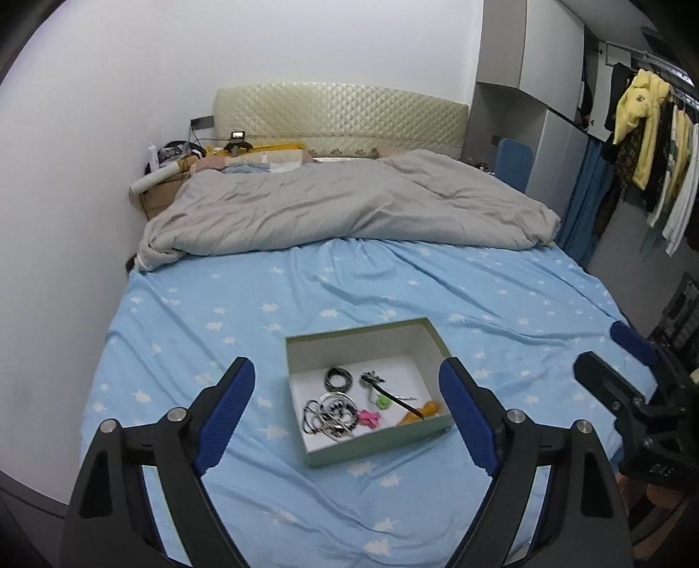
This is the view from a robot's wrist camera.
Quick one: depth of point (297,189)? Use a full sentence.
Seen from the camera, point (297,189) lies at a depth of 982 mm.

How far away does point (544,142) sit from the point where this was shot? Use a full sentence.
The distance from the camera to point (544,142) comes out to 1317 mm.

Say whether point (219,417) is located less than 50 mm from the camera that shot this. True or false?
False

